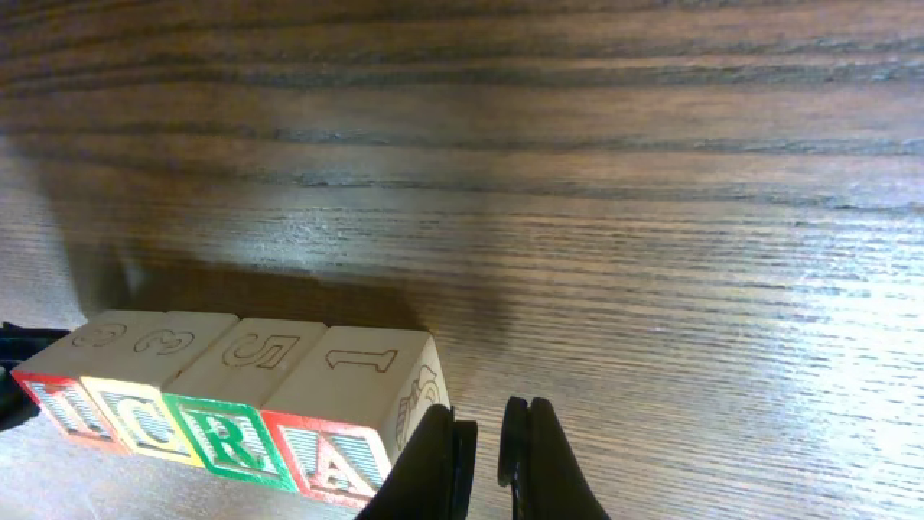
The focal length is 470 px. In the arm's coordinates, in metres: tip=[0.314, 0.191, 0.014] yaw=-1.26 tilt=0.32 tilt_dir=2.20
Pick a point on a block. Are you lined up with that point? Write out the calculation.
Block: pixel (351, 402)
Where the gripper would land: (486, 357)
Offset right in the picture ~ -0.024 m
Offset up in the picture ~ 0.001 m
Picture right, in the arm's axes = (cos(yaw), sin(yaw)) = (cos(-1.26), sin(-1.26)) = (0.306, -0.952)
Picture up, in the arm's axes = (-sin(yaw), cos(yaw)) = (0.952, 0.306)
Move = offset right * picture right + offset up * picture up = -0.024 * (0.306, -0.952) + 0.001 * (0.952, 0.306) = (-0.006, 0.023) m
Goal = tip + move = (0.314, 0.191) + (-0.006, 0.023) = (0.308, 0.214) m
Distance to move = sqrt((-0.006)**2 + 0.023**2) = 0.024 m
Lined up (within 0.02 m)? 0.024 >= 0.02, so no
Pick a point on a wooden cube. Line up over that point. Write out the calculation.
Wooden cube: pixel (149, 358)
Where the gripper would land: (486, 357)
Offset right in the picture ~ -0.086 m
Offset up in the picture ~ -0.007 m
Picture right, in the arm's axes = (cos(yaw), sin(yaw)) = (cos(-1.26), sin(-1.26)) = (0.306, -0.952)
Picture up, in the arm's axes = (-sin(yaw), cos(yaw)) = (0.952, 0.306)
Move = offset right * picture right + offset up * picture up = -0.086 * (0.306, -0.952) + (-0.007) * (0.952, 0.306) = (-0.033, 0.080) m
Goal = tip + move = (0.314, 0.191) + (-0.033, 0.080) = (0.281, 0.271) m
Distance to move = sqrt((-0.033)**2 + 0.080**2) = 0.087 m
Already lined up (within 0.02 m)? 0.087 >= 0.02, so no
